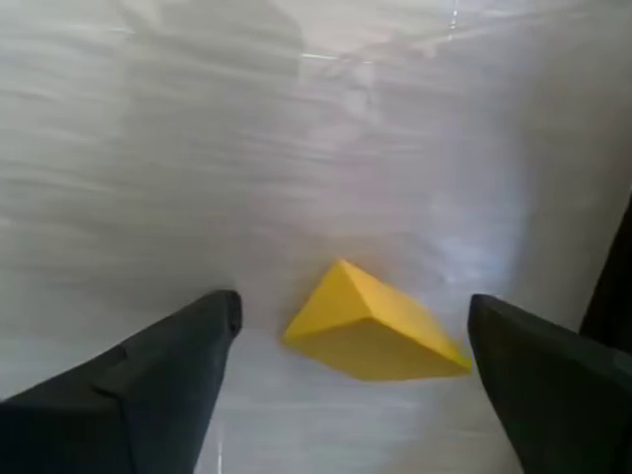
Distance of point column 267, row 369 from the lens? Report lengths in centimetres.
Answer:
around 12.1 cm
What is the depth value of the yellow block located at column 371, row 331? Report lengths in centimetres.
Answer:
around 9.6 cm
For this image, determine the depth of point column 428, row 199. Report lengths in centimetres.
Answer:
around 10.9 cm
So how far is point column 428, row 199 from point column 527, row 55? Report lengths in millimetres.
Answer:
around 40 mm
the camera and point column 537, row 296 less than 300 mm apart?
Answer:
yes
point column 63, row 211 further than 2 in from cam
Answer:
yes
